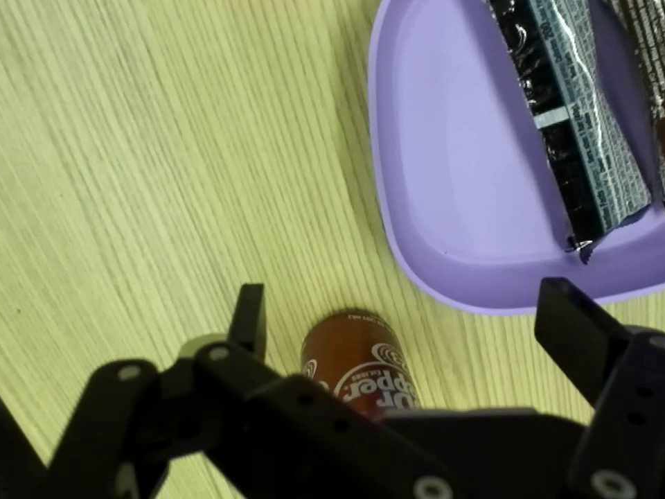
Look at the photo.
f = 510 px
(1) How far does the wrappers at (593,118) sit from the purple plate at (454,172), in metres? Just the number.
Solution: 0.064
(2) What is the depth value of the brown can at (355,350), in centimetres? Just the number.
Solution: 24.6
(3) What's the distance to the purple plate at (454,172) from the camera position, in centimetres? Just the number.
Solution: 25.8
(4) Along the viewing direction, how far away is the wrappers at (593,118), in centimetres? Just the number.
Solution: 22.5
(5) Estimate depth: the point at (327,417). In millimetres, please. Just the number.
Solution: 85
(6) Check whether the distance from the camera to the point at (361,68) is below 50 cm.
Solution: yes
